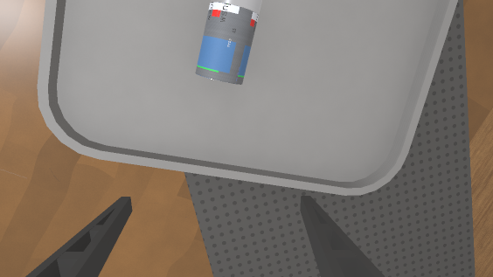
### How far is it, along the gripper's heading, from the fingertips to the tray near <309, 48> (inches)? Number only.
4.3

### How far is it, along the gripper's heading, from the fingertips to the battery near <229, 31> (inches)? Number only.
2.7

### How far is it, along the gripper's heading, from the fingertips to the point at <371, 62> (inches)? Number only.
4.5

